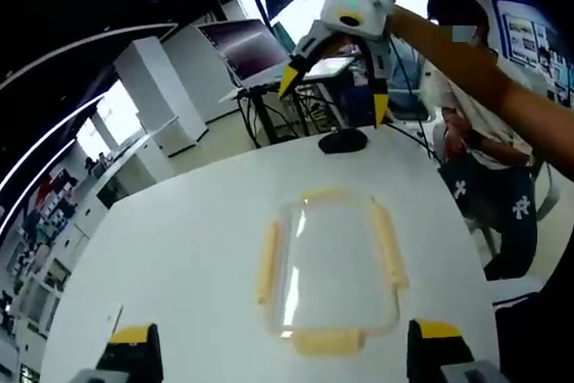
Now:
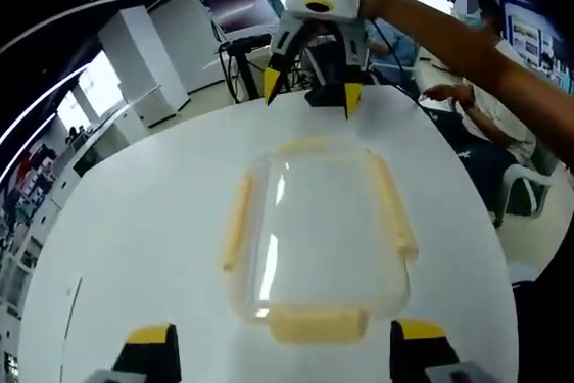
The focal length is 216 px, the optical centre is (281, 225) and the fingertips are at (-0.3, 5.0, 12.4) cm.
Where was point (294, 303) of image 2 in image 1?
[311, 327]
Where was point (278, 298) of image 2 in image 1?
[299, 323]
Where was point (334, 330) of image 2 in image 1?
[340, 346]
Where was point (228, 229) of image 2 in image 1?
[260, 270]
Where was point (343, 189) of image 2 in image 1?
[352, 235]
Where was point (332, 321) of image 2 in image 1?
[338, 340]
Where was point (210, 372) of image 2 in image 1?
[246, 379]
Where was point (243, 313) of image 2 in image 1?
[272, 334]
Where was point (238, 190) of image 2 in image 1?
[267, 236]
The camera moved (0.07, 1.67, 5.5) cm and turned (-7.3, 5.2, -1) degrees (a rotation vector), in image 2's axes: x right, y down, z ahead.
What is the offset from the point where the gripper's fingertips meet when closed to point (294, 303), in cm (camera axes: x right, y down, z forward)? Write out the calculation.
Same point in image 1: (311, 327)
Lens distortion: small
Without the rotation = (311, 327) rotated by (7.3, -5.2, 1) degrees = (289, 295)
Disparity in y = 295 - 303 = -8 px, too small to triangulate
Depth by eye ~ 15.5 cm
Right of the camera ~ 1.0 cm
Down from the camera ~ 5.8 cm
From the fingertips = (right, down, depth) - fingertips = (1.0, 5.8, 15.5) - (-0.3, 5.0, 12.4) = (1.3, 0.8, 3.1) cm
Is that point where the fingertips would close? no
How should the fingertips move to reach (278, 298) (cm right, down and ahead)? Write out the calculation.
Same point in image 1: (299, 323)
Lens distortion: small
Without the rotation = (299, 323) rotated by (7.3, -5.2, 1) degrees = (278, 291)
Disparity in y = 291 - 298 = -7 px, too small to triangulate
Depth by eye ~ 16.1 cm
Right of the camera ~ -0.2 cm
Down from the camera ~ 5.7 cm
From the fingertips = (right, down, depth) - fingertips = (-0.2, 5.7, 16.1) - (-0.3, 5.0, 12.4) = (0.1, 0.7, 3.7) cm
Is that point where the fingertips would close? no
